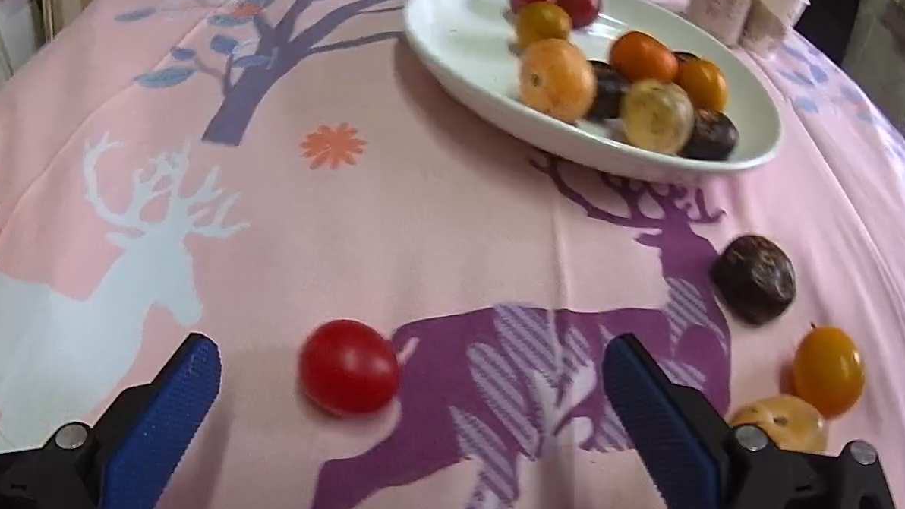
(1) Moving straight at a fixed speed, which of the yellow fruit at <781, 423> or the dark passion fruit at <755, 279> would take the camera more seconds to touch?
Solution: The dark passion fruit.
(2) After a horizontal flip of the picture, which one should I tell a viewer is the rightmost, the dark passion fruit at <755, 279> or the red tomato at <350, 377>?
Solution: The red tomato.
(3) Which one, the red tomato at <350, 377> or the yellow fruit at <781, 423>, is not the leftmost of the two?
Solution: The yellow fruit.
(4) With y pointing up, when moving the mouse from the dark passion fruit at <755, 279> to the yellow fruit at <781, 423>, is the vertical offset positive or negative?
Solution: Negative.
